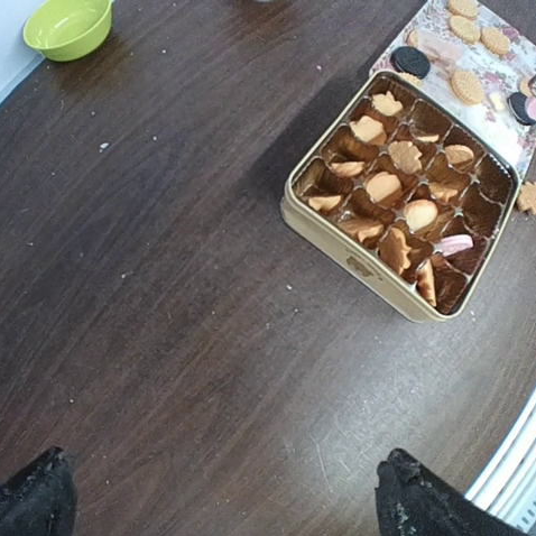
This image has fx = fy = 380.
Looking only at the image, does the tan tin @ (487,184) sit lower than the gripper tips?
No.
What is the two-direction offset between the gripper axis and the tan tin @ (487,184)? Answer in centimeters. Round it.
26 cm to the right, 5 cm up.
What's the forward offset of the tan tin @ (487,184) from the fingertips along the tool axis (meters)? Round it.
0.25 m.
